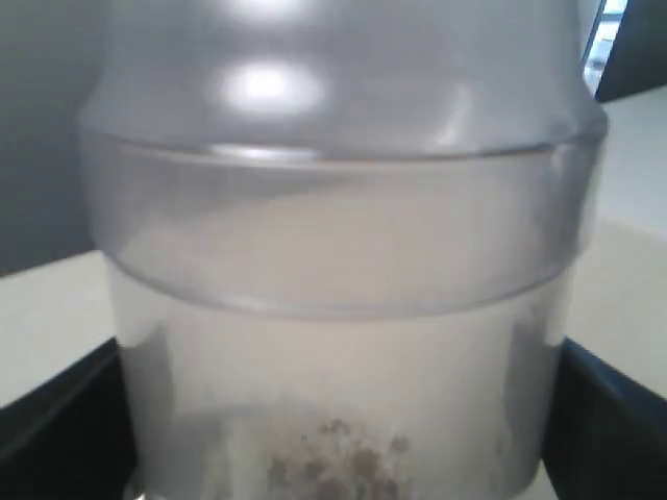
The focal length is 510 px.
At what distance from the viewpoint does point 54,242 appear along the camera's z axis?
82.9 centimetres

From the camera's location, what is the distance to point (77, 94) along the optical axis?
2.468 ft

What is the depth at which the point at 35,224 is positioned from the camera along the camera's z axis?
2.609ft

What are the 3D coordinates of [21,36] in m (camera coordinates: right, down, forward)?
(-0.405, -0.248, 0.676)

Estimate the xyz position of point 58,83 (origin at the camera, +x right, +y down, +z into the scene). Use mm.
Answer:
(-384, -202, 730)

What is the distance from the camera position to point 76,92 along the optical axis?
0.75 metres

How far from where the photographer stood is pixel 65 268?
1.756 ft

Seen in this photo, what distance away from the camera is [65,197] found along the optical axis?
80.7 cm

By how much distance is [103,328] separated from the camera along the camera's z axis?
1.495 ft

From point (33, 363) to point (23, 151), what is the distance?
441mm

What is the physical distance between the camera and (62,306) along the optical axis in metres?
0.48

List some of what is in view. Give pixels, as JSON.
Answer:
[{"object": "shaker bottle", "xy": [334, 271]}]
